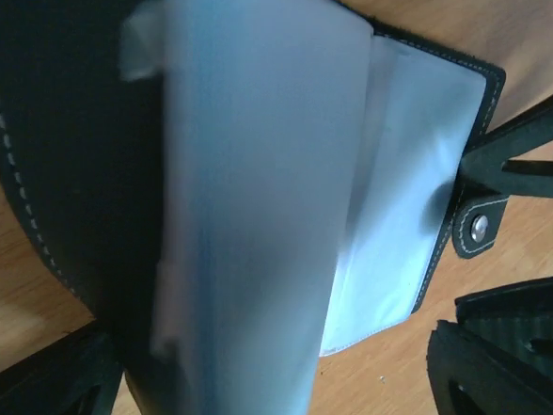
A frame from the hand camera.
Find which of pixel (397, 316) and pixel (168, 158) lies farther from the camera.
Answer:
Pixel (397, 316), it's more distant.
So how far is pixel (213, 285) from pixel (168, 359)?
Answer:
~0.9 in
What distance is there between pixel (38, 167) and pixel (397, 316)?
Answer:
approx 5.3 in
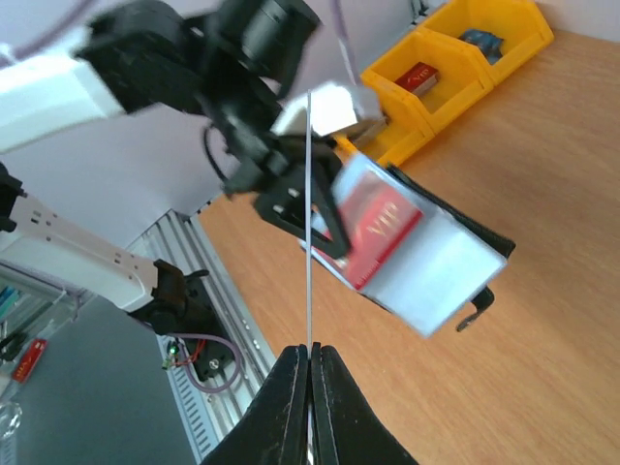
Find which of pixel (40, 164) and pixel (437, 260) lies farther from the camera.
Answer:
Pixel (40, 164), it's more distant.
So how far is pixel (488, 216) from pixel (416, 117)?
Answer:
~7.5 in
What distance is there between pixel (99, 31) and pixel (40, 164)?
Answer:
approx 19.7 in
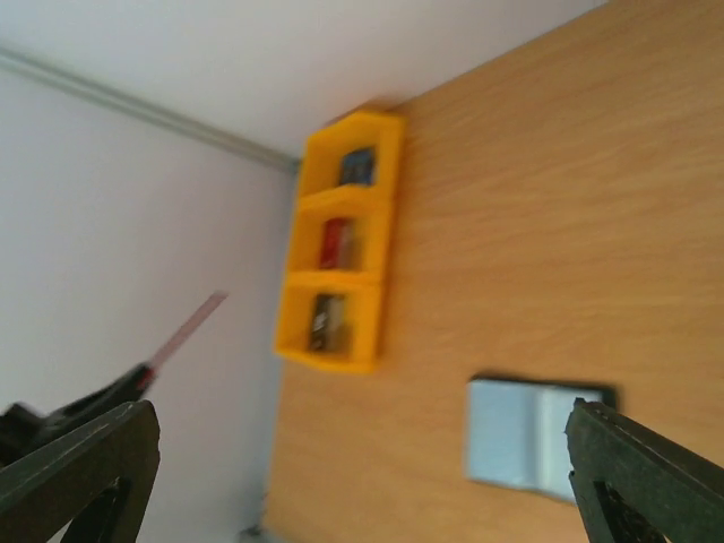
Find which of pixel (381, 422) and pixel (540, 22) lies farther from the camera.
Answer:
Pixel (381, 422), it's more distant.
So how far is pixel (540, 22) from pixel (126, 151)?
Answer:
~25.5 in
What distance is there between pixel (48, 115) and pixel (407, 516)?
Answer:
approx 30.3 in
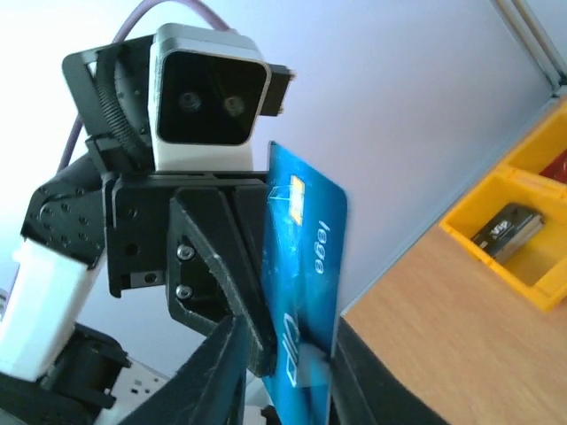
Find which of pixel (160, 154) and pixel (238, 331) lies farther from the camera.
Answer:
Pixel (160, 154), it's more distant.
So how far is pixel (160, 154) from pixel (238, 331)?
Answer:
~4.2 in
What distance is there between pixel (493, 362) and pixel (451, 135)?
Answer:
approx 17.0 in
